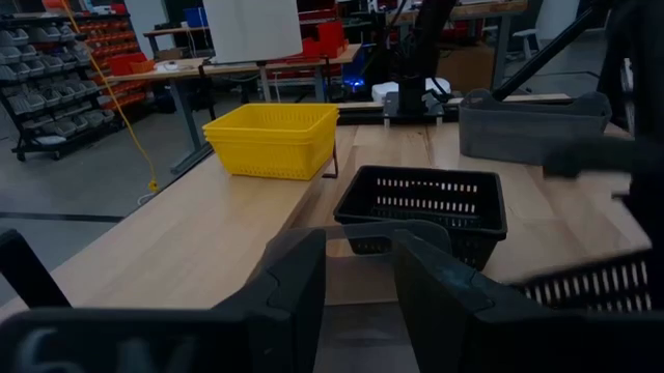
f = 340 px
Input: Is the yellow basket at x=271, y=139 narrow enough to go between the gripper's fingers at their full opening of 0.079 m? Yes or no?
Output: No
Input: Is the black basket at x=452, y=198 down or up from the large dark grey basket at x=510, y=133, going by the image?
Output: Down
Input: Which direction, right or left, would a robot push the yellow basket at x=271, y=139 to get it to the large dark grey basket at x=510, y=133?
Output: Right
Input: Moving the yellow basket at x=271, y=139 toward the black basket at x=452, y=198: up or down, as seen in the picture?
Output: Down
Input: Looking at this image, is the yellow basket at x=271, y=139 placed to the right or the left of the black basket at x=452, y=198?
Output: Left
